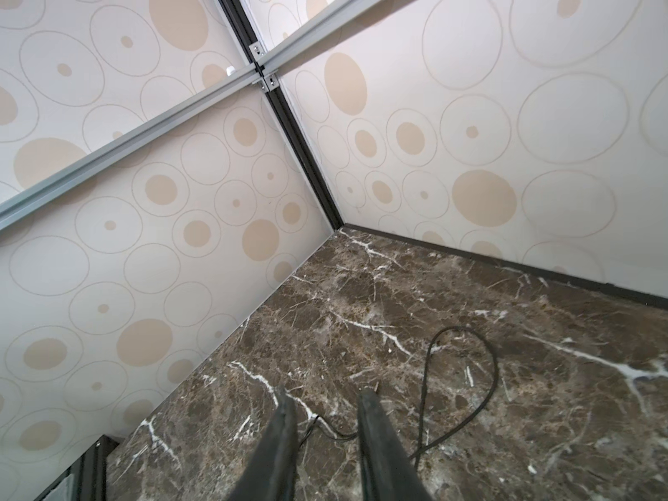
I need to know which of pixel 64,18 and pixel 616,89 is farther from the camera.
Measured from the camera, the farther of pixel 64,18 and pixel 616,89 is pixel 64,18.

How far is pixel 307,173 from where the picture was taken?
From where the picture was taken, pixel 307,173 is about 77.1 centimetres away.

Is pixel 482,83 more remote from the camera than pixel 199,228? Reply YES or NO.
NO

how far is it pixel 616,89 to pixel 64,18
The 3D distance between pixel 616,89 and pixel 64,18 comes to 77.1 centimetres.

